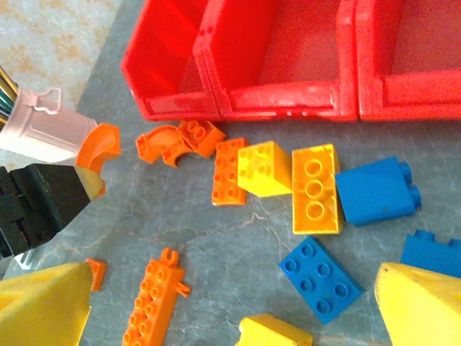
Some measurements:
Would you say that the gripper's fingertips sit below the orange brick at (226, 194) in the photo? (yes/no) Yes.
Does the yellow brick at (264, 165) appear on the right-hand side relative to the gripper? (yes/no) Yes.
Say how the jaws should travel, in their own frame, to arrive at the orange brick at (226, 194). Shift 0.7 cm left, 5.8 cm down and 15.1 cm forward.
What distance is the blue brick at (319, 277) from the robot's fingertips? Estimated at 11.4 cm.
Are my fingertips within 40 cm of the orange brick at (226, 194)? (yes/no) Yes.
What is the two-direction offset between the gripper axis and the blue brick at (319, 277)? In the end effector's frame, pointing the fingers straight at the blue brick at (319, 277) calls for a shift of 5.7 cm right and 7.3 cm down.
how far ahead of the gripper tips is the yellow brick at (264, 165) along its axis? Looks like 12.1 cm.
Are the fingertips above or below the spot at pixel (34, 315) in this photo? The fingertips appear above the spot at pixel (34, 315) in the photo.
